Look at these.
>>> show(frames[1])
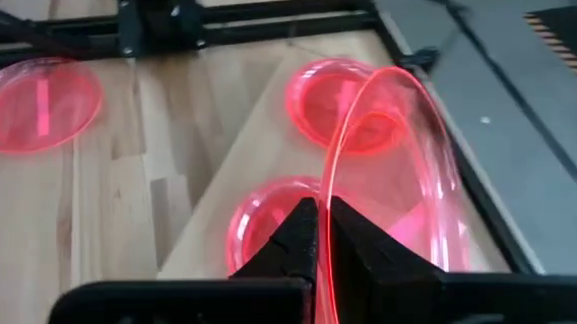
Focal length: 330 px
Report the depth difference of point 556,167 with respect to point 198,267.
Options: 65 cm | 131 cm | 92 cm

131 cm

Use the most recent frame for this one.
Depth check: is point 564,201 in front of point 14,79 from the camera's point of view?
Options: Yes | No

No

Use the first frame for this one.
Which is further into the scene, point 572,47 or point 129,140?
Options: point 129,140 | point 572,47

point 572,47

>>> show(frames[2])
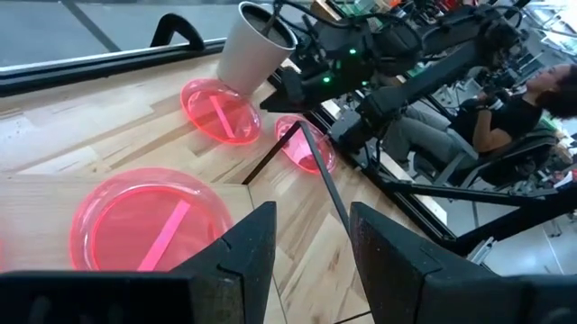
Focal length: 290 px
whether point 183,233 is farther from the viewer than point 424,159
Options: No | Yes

No

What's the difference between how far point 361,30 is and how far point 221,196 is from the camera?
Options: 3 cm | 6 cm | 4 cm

6 cm

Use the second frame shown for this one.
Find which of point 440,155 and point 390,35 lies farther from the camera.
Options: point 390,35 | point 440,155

point 440,155

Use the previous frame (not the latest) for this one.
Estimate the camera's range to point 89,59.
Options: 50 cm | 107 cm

50 cm

